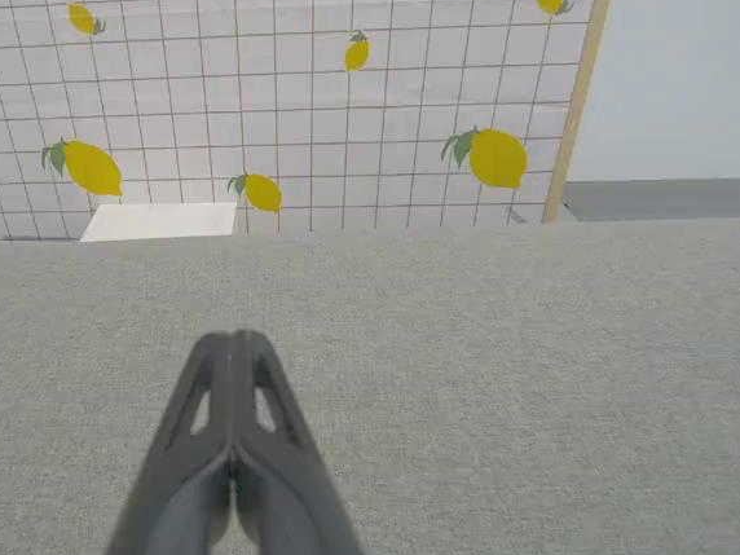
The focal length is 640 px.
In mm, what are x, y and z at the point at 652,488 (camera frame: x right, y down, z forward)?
(109, 83, 276)

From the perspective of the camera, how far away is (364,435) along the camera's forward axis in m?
0.282

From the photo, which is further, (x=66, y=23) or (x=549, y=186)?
(x=549, y=186)

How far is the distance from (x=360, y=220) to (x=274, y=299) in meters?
0.635

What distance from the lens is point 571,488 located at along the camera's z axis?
27.1 cm

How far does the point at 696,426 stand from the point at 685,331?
2.95 inches

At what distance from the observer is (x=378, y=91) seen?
88.8cm

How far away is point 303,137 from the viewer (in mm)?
910

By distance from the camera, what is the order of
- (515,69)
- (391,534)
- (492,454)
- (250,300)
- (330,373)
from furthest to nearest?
(515,69) → (250,300) → (330,373) → (492,454) → (391,534)

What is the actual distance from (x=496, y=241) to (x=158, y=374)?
25.0cm

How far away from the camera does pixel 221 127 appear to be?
34.75 inches

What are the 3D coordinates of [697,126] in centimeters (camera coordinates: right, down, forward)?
(51.8, -24.5, 118.2)

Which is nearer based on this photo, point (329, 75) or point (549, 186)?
point (329, 75)

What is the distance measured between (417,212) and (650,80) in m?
0.438

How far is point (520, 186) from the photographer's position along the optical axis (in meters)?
0.998

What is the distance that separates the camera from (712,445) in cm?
30.0

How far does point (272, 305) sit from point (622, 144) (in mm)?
969

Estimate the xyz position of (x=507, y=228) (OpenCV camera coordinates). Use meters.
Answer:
(0.094, -0.035, 0.486)

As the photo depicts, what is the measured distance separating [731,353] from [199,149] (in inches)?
28.29

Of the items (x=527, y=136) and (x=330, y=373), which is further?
(x=527, y=136)

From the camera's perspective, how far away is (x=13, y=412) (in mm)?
272

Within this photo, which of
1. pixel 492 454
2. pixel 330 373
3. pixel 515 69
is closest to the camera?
pixel 492 454

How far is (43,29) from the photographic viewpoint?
0.771 meters
